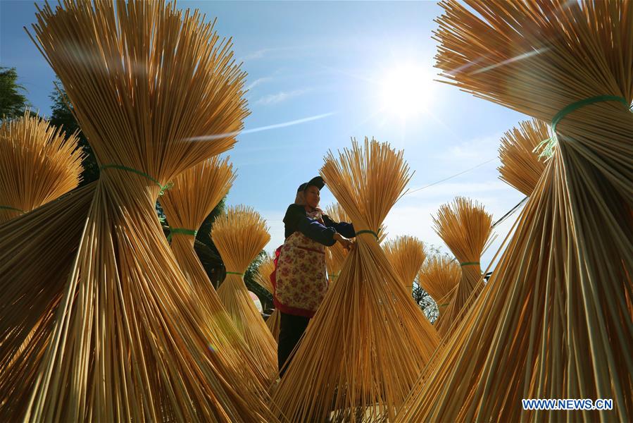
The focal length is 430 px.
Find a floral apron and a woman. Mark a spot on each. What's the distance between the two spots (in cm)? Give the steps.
Floral apron: at (299, 276), depth ~ 308.4 cm
Woman: at (303, 264), depth ~ 308.8 cm
Gap in the image plane ~ 9.1 cm
Depth gap = 308.8 - 308.4 = 0.4 cm
Distance = sqrt(gap in the image plane**2 + depth gap**2) = sqrt(9.1**2 + 0.4**2) = 9.1 cm
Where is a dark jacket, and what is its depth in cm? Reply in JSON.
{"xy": [315, 226], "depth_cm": 291.4}
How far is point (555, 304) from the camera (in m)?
1.31
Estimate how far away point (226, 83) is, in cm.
217.5
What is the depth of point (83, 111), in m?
1.91
